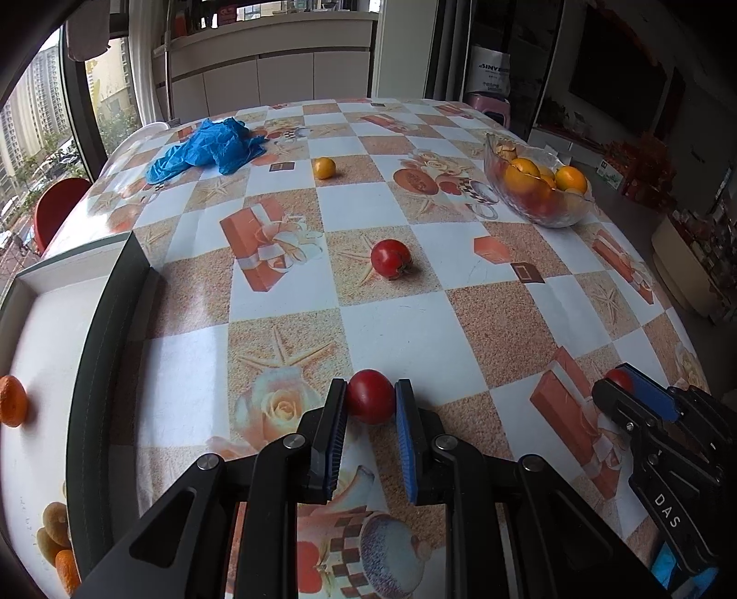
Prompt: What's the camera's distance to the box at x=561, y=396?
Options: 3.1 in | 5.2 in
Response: 5.2 in

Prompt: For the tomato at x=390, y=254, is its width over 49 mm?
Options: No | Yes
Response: No

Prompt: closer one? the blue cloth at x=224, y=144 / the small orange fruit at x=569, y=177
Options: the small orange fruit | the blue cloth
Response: the small orange fruit

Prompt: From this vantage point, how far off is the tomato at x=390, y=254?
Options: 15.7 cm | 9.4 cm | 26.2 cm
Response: 15.7 cm

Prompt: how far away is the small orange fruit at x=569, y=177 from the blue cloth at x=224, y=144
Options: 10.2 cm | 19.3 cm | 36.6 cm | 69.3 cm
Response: 36.6 cm

